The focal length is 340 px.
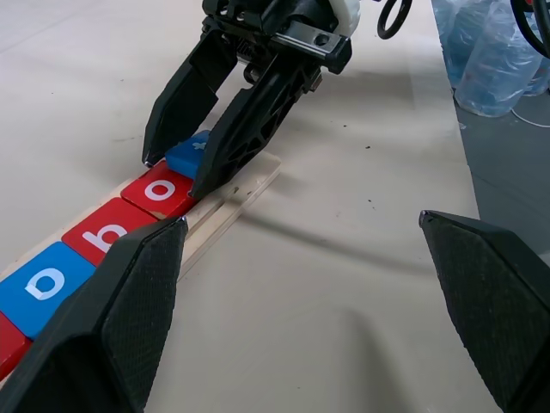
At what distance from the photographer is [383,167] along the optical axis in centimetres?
19.9

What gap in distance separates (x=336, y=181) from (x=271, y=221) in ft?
0.15

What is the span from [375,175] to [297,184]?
0.05 m

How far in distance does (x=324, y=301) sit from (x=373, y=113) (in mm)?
156

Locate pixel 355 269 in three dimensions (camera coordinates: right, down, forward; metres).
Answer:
(0.034, 0.028, 0.149)

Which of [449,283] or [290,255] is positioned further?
[290,255]

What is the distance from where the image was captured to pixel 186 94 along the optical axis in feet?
0.57

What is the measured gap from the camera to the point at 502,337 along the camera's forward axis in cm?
6.7

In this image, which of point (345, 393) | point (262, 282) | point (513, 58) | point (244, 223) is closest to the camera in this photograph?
point (345, 393)

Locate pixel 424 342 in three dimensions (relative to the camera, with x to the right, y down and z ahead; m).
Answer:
(0.056, 0.052, 0.127)

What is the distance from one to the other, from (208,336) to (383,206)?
108 millimetres

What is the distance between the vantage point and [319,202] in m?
0.18

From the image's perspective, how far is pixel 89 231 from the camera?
0.485ft

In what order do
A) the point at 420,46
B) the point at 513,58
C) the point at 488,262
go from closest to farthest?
the point at 488,262 < the point at 420,46 < the point at 513,58

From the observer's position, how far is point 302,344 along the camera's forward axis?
125 mm

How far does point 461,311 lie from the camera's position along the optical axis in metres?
0.08

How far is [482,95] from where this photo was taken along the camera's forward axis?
3.717 feet

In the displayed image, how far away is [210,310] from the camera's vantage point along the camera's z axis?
13.5cm

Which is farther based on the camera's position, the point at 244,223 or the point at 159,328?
the point at 244,223

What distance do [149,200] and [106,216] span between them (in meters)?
0.02

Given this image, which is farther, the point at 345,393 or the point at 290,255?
the point at 290,255

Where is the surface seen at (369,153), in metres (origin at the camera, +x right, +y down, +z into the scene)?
(0.057, -0.032, 0.208)

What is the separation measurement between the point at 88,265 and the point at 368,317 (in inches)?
4.54
